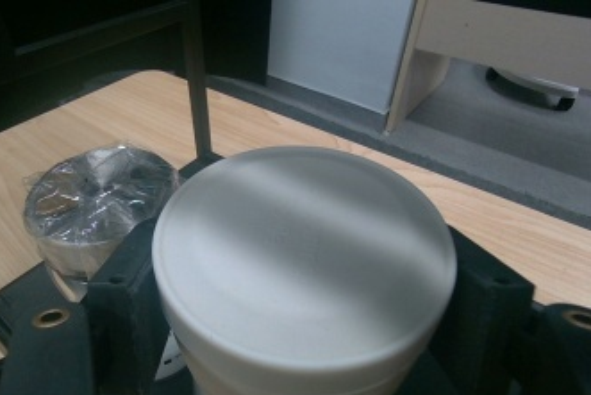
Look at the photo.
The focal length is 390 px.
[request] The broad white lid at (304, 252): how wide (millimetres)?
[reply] around 58 millimetres
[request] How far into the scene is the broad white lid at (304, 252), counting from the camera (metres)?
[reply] around 0.077 metres
